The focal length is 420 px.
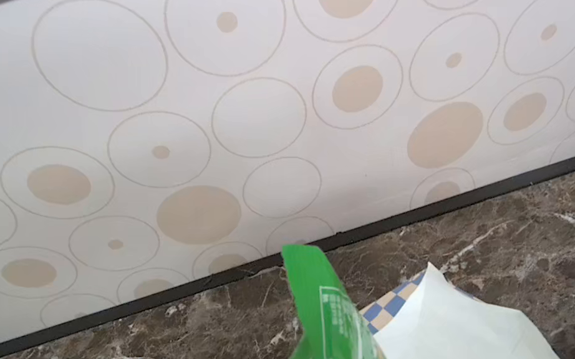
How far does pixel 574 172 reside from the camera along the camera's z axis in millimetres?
570

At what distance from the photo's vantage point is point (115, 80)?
39.8cm

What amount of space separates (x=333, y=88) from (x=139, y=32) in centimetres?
19.5

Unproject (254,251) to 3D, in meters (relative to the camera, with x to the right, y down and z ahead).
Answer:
(-0.045, 0.101, 0.618)

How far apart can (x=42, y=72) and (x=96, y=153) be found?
3.64 inches

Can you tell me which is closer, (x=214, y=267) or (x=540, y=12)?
(x=540, y=12)

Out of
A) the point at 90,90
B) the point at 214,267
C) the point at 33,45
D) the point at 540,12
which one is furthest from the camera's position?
the point at 214,267

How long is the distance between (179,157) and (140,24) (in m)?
0.15

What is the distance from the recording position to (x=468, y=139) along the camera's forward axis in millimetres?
549

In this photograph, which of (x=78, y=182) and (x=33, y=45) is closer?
(x=33, y=45)

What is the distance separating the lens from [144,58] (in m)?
0.39

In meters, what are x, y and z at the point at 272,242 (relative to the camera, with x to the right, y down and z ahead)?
(-0.019, 0.088, 0.615)

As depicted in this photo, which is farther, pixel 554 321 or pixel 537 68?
pixel 537 68

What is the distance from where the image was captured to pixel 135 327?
58.0cm

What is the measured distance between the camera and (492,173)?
60.7cm

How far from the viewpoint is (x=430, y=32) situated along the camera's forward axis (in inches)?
16.80

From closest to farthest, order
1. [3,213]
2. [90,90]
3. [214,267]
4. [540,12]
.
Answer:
[90,90] < [540,12] < [3,213] < [214,267]

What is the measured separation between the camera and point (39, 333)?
2.066ft

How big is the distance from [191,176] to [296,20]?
0.21m

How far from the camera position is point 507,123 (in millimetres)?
544

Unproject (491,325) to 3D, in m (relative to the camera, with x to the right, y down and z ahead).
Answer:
(0.139, 0.093, 0.268)

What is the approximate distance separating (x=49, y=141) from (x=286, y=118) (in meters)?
0.23

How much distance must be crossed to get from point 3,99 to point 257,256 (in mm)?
358
